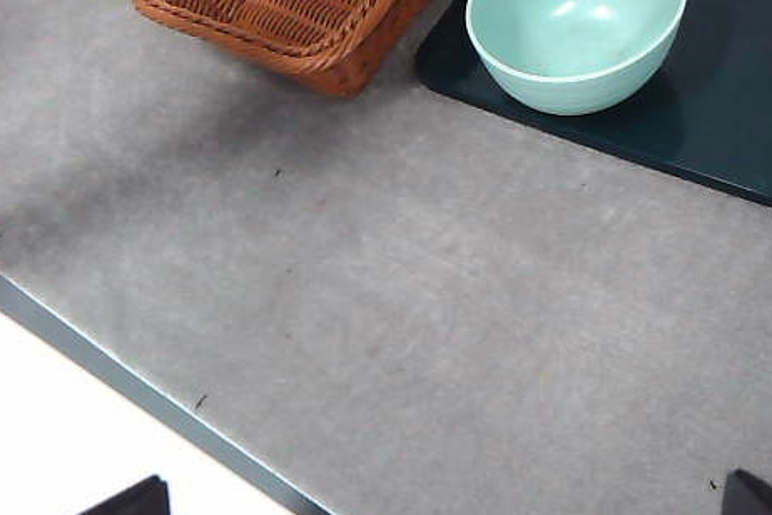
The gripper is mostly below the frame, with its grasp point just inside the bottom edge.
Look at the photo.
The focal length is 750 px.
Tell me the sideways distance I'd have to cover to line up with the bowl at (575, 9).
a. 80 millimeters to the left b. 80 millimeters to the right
b
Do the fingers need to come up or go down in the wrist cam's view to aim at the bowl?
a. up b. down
a
